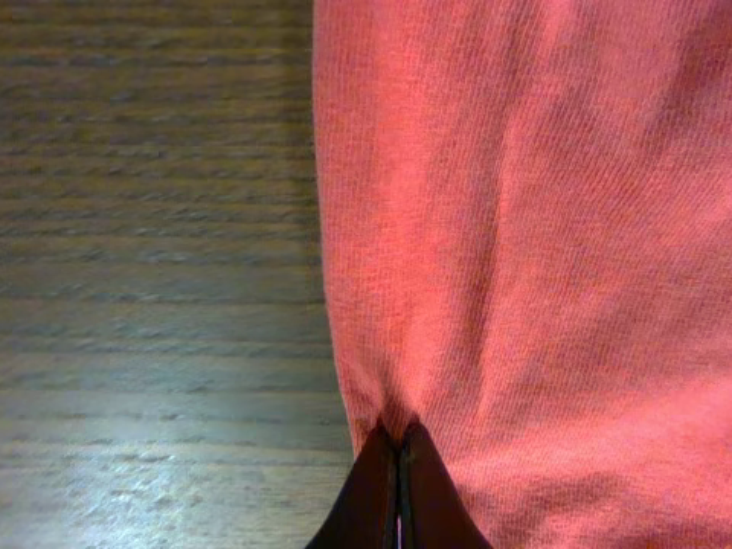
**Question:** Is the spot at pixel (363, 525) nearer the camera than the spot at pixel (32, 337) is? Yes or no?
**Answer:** Yes.

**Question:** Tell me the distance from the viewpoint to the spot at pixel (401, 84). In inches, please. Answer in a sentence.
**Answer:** Measured from the camera, the spot at pixel (401, 84) is 3.1 in away.

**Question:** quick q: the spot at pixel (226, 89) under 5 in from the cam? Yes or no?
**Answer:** Yes.

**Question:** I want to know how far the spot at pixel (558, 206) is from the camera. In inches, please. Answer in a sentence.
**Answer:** The camera sees the spot at pixel (558, 206) at a depth of 3.3 in.

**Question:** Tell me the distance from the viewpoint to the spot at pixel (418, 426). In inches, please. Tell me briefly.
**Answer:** The spot at pixel (418, 426) sits 3.5 in from the camera.

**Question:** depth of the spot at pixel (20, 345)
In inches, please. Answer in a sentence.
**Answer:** In camera coordinates, the spot at pixel (20, 345) has a depth of 3.7 in.

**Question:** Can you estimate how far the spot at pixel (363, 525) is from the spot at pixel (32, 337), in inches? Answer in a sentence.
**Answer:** The 3D distance between the spot at pixel (32, 337) and the spot at pixel (363, 525) comes to 2.8 in.

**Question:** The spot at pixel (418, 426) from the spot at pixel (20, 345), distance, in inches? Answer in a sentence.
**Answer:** The spot at pixel (20, 345) lies at a distance from the spot at pixel (418, 426) of about 2.9 in.

